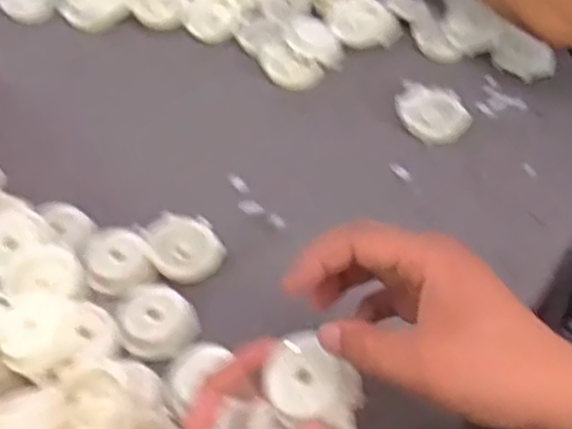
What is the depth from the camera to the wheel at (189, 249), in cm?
57.3
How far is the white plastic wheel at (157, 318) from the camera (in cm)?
53.0
